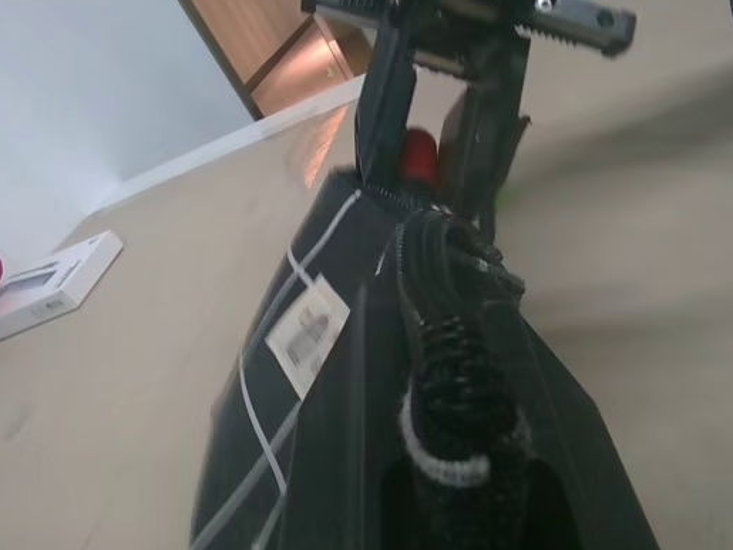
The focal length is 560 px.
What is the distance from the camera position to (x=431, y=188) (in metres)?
0.153

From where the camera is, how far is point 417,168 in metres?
0.156

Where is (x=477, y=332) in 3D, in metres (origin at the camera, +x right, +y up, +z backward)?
(0.013, -0.007, -0.066)

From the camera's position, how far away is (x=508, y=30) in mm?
168

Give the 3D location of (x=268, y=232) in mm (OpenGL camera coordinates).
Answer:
(-73, 31, -420)

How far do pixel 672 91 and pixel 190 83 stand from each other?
2.752 ft

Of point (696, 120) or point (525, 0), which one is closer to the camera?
point (525, 0)

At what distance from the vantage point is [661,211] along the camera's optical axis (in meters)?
0.231

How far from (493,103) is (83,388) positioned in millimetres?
329

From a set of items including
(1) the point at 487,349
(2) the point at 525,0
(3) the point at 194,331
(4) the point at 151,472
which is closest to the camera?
(1) the point at 487,349

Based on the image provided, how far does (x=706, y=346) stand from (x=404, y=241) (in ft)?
0.451

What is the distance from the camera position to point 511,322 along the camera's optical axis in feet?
0.240

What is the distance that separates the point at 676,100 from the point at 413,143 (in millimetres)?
203

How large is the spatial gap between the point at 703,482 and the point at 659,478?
10 millimetres

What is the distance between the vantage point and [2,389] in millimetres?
438

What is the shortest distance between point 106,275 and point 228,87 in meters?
0.618

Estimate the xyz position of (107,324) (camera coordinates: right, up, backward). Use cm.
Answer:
(-20.1, -3.8, -43.8)

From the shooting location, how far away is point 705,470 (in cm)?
14.7

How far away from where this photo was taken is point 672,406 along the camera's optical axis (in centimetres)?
16.4

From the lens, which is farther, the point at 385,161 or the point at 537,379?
the point at 385,161

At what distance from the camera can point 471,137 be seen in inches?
6.12

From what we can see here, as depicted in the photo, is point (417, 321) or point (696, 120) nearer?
point (417, 321)

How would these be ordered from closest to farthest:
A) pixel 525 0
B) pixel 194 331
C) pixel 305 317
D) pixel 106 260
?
pixel 305 317 < pixel 525 0 < pixel 194 331 < pixel 106 260
